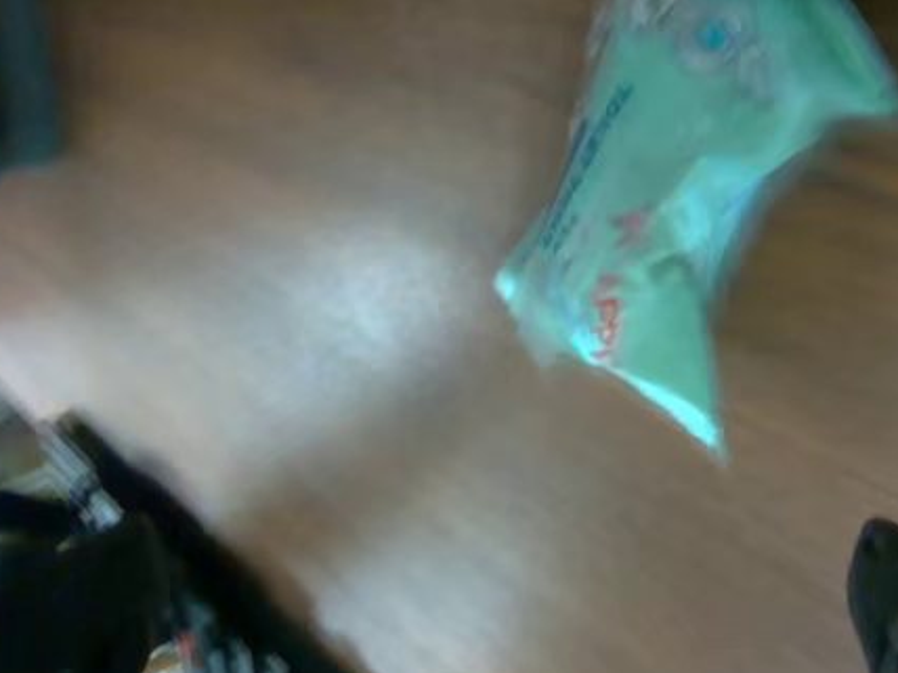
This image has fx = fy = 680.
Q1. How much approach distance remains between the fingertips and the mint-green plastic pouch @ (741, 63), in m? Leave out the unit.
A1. 0.064

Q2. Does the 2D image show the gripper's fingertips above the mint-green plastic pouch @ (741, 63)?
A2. no

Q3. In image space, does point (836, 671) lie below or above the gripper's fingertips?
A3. below

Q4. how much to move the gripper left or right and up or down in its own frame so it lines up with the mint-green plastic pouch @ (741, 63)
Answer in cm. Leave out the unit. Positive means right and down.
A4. [4.5, -6.0]

